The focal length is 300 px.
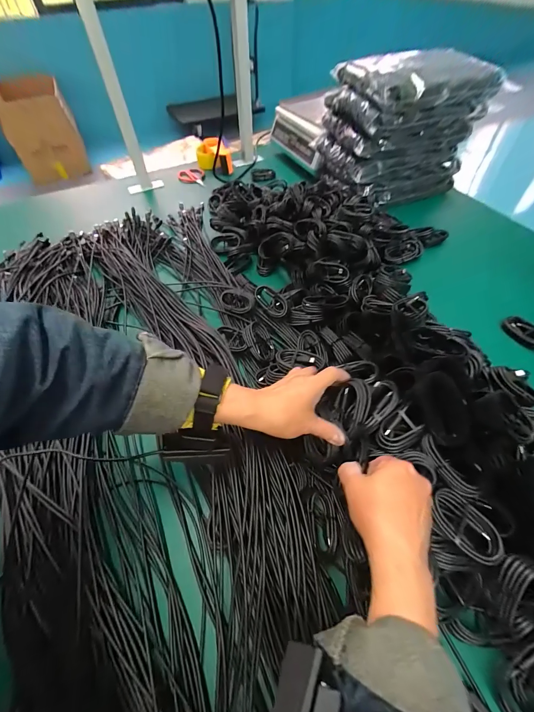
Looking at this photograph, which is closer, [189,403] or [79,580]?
[189,403]

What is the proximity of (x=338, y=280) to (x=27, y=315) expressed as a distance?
1.553 ft

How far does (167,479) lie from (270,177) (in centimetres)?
89.9

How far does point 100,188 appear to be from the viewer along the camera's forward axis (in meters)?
0.95

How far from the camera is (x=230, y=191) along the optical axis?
81.4cm

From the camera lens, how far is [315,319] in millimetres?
508

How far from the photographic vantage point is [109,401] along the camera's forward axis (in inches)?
10.15

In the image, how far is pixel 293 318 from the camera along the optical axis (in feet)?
1.69

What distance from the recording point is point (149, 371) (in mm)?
270

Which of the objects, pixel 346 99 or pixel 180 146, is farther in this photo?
pixel 180 146

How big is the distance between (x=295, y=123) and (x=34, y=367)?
991 millimetres

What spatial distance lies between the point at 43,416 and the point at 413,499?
1.031ft

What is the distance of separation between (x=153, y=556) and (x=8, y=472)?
0.21 metres

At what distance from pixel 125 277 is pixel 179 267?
0.404ft

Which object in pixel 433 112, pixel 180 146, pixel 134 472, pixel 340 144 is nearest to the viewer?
pixel 134 472

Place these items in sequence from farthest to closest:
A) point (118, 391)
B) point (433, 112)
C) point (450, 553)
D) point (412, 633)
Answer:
point (433, 112) > point (450, 553) > point (118, 391) > point (412, 633)

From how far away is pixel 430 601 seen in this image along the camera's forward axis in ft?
0.72

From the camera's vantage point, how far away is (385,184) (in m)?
0.75

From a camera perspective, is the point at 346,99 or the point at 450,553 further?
the point at 346,99

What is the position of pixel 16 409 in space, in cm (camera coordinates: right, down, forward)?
(-18.9, 4.0, 22.8)

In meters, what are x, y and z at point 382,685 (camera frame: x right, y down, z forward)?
(0.065, 0.187, 0.171)

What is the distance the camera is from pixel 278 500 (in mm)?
342

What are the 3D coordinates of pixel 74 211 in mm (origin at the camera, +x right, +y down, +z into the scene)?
(-643, -482, 1008)
